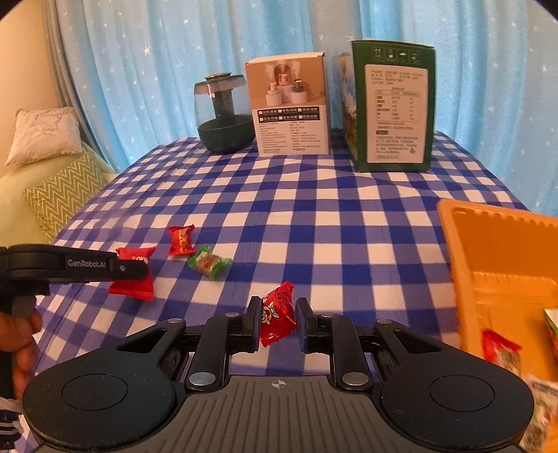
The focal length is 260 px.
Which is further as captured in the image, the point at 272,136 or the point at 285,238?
the point at 272,136

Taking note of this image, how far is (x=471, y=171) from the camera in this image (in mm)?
353

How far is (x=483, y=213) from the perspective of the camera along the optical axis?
0.599 feet

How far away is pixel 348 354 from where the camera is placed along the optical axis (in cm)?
6.7

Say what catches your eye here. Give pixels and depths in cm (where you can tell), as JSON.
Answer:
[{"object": "blue checked tablecloth", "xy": [313, 208], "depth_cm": 31.9}, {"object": "cushioned sofa", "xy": [42, 181]}, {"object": "small red candy", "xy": [277, 313], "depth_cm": 13.3}]

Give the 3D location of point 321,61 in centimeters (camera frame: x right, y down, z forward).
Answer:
(6.9, -28.9, 34.4)

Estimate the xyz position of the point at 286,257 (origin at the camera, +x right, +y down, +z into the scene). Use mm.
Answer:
(9, 16, 264)

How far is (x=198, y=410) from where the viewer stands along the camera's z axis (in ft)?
0.15

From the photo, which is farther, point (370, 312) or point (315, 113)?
point (315, 113)

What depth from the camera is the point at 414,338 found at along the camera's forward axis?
0.07 m

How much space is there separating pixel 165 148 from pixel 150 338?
0.68 meters

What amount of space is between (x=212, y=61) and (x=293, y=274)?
75.1cm

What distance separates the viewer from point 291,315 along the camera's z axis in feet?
0.44

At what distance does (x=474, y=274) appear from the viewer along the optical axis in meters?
0.21

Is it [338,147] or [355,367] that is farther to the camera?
[338,147]

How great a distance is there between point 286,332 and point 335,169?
32.6cm

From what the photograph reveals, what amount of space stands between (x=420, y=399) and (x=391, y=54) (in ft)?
1.23

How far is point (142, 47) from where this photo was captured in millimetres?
664
